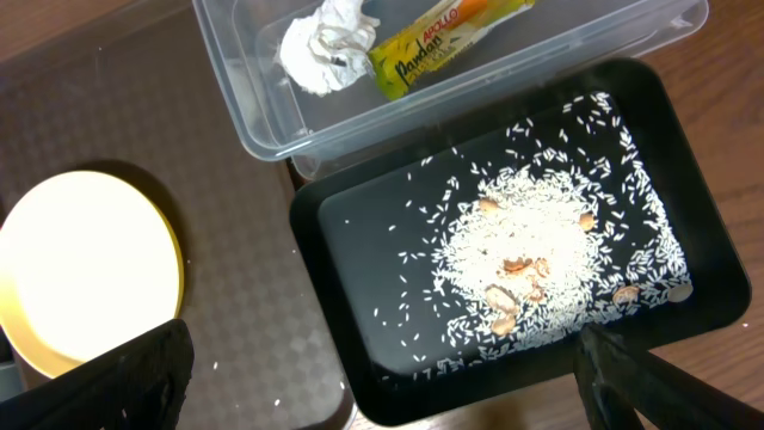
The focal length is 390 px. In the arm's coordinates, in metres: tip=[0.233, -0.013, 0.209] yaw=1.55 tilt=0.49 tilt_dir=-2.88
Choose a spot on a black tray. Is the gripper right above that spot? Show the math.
Black tray: at (394, 404)
Going straight down, the gripper lands at: (419, 267)
Error right in the picture ≈ -0.018 m
Error up in the picture ≈ -0.104 m
Picture right, in the arm's axes = (cos(yaw), sin(yaw)) = (cos(1.55), sin(1.55)) = (0.021, 1.000)
Picture up, in the arm's axes = (-sin(yaw), cos(yaw)) = (-1.000, 0.021)
Move = error right × picture right + error up × picture up = -0.018 × (0.021, 1.000) + (-0.104) × (-1.000, 0.021) = (0.104, -0.020) m
Target = tip + move = (0.233, -0.013) + (0.104, -0.020) = (0.337, -0.033) m
Distance to move = √(0.104² + (-0.020)²) = 0.106 m
Lined up (within 0.02 m)? 0.106 ≥ 0.02, so no
